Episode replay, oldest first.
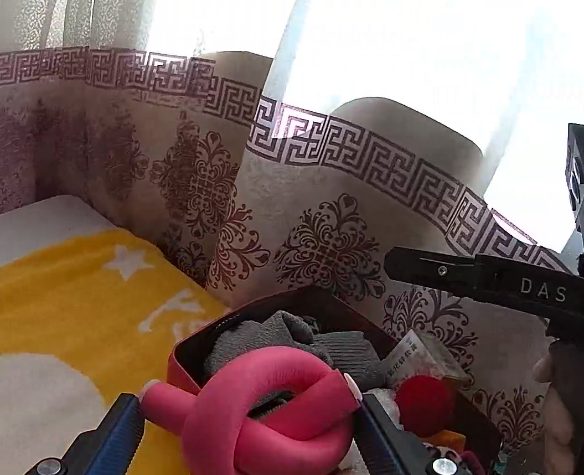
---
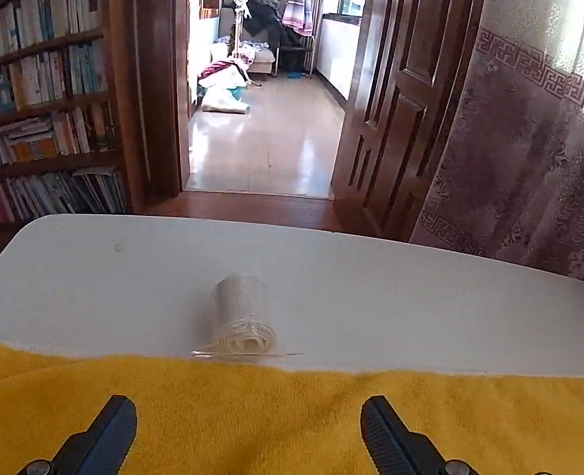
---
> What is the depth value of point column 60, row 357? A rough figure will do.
approx. 16 centimetres
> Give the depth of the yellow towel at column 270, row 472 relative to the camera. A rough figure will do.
approx. 13 centimetres
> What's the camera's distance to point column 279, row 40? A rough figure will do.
approx. 364 centimetres
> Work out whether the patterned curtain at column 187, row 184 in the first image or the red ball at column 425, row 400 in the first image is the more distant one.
the patterned curtain
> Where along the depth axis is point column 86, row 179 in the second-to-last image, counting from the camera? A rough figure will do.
approx. 43 centimetres
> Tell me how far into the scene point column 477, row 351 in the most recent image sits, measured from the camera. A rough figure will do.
approx. 21 centimetres
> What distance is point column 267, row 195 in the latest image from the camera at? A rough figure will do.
approx. 167 centimetres
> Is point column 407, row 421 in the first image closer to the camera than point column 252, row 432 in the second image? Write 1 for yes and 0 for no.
0
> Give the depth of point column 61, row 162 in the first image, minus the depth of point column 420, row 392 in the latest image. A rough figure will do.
27 centimetres
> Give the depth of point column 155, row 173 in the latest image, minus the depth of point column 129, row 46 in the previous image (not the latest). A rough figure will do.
111 centimetres
